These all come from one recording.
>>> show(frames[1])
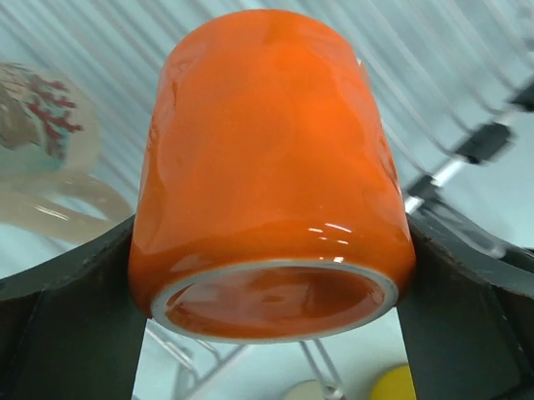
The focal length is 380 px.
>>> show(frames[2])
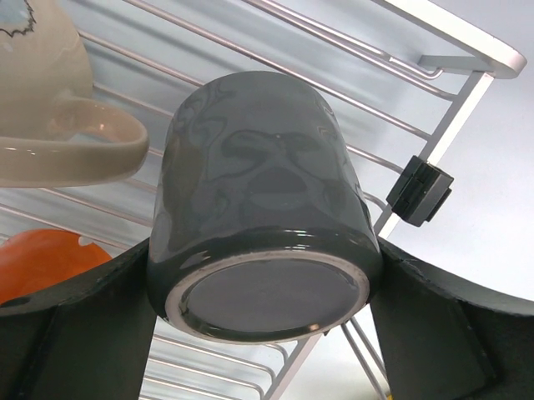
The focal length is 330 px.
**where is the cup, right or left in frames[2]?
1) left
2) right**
1)

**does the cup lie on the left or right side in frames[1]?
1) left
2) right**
1)

